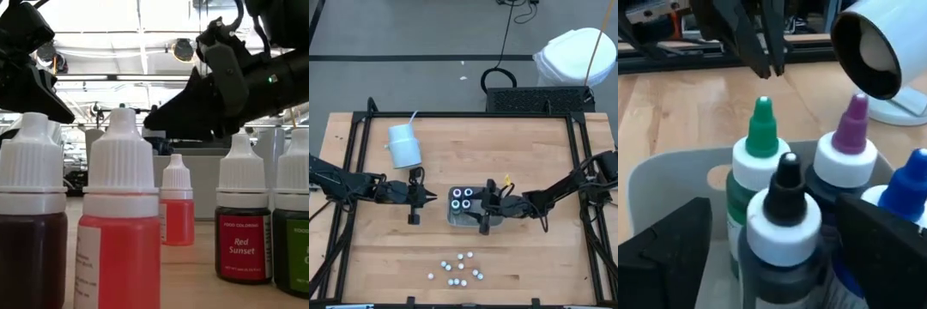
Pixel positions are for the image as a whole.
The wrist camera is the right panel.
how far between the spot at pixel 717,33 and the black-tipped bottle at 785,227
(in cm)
16.0 centimeters

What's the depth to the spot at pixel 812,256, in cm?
10.2 centimeters

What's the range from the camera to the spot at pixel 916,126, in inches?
13.6 inches

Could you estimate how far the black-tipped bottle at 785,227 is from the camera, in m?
0.093 meters

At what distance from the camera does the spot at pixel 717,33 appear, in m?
0.199 meters

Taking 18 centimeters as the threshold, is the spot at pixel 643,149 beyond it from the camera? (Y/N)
Y

